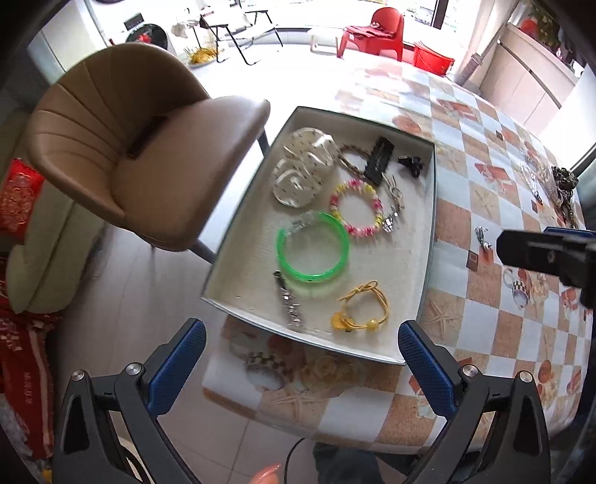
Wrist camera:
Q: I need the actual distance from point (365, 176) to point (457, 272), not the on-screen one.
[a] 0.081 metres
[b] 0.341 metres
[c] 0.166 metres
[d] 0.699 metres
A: [c] 0.166 metres
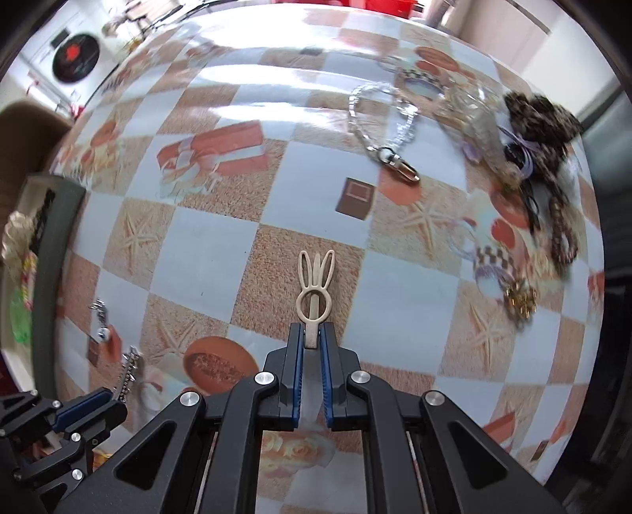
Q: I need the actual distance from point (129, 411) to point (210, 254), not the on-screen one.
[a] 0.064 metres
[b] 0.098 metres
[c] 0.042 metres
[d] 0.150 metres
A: [d] 0.150 metres
